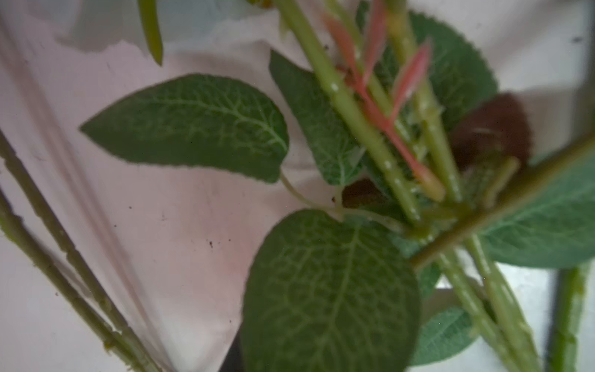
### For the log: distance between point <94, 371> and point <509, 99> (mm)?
around 206mm

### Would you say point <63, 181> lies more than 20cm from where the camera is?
nope

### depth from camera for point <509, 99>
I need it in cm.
around 7.2cm

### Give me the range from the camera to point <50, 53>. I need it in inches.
around 3.3in

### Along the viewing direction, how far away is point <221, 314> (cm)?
around 10.2cm

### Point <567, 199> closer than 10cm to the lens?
yep

